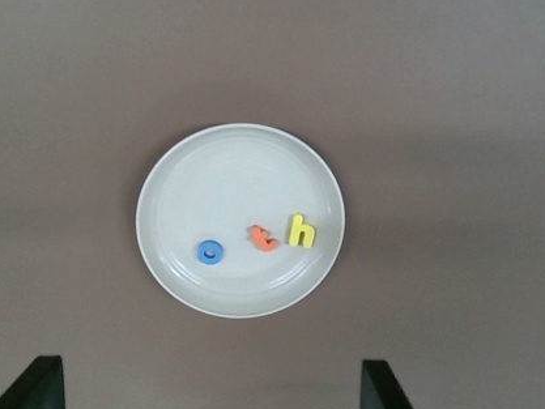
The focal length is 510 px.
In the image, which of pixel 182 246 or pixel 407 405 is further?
pixel 182 246

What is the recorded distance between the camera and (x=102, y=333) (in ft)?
1.75

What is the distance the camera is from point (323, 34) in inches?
17.83

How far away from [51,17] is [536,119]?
1.516 ft

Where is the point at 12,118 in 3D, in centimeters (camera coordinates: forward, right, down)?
(45.2, -24.0, -8.0)

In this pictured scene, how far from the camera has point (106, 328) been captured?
532mm

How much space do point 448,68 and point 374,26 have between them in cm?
8.2

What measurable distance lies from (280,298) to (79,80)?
11.28 inches

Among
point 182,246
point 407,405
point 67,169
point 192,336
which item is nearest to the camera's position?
point 407,405

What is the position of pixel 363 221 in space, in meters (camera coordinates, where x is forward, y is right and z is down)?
(0.517, 0.092, 0.017)

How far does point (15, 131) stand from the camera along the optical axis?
1.498ft

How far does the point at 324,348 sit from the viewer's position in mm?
562

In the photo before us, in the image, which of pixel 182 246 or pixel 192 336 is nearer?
pixel 182 246

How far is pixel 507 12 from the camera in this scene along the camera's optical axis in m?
0.46

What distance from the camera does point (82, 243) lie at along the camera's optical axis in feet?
1.64

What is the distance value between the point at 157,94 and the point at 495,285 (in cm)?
40.4

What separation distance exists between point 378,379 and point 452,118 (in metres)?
0.40

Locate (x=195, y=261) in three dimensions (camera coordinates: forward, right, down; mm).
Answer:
(511, -78, 58)

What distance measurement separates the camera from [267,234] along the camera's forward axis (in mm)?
508

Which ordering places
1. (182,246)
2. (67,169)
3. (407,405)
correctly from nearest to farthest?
(407,405) → (67,169) → (182,246)

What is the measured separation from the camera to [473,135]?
49.7 centimetres

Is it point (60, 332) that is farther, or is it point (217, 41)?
point (60, 332)

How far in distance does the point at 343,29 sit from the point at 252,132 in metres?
0.12
